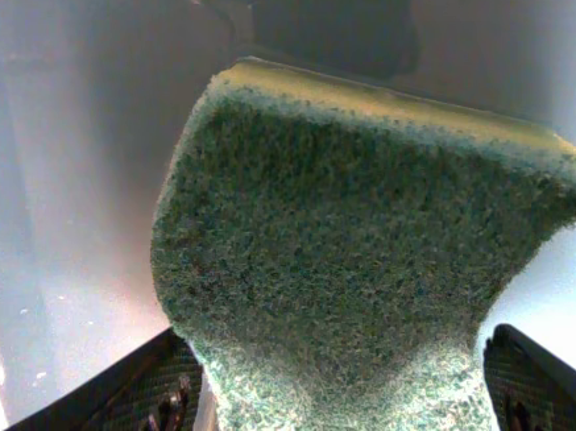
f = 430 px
Question: I'm the arm. In my wrist camera, how far is the sponge at <368, 261> above or below where I'm pointing? In cm, please. Count down as positive.
Answer: -2.9

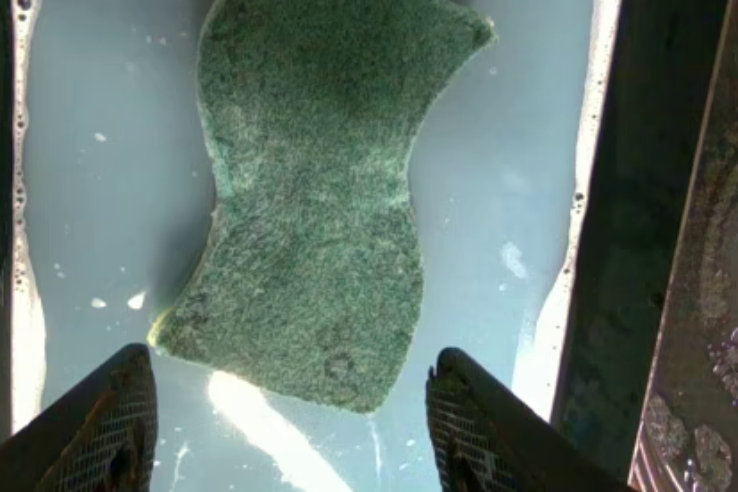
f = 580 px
Question: I'm the arm. In my wrist camera, how far is the green sponge at <314, 189> above or below where I'm pointing? In cm, please. Positive means down.
Answer: -0.1

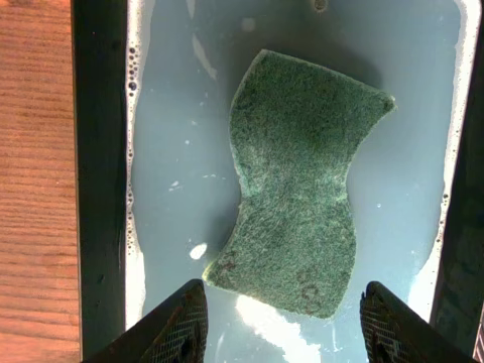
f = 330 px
Question: I'm the arm. In my wrist camera, how far is the sponge at <296, 182> above or below where I'm pointing? In cm, please. Positive means down.
Answer: -0.5

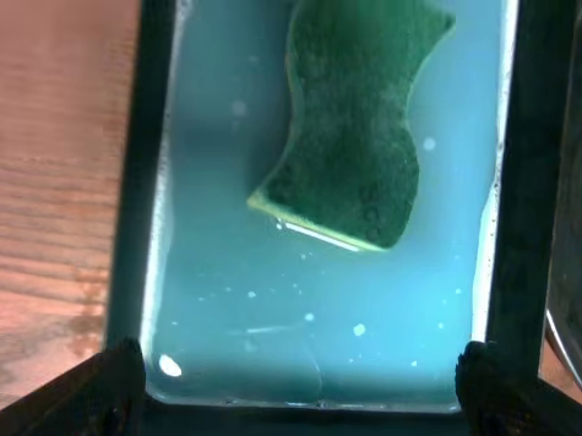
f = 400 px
Question: I'm the arm. In my wrist camera, how far is the dark green sponge at <354, 123> above or below where I'm pointing? In cm, please. Positive means down.
Answer: -3.4

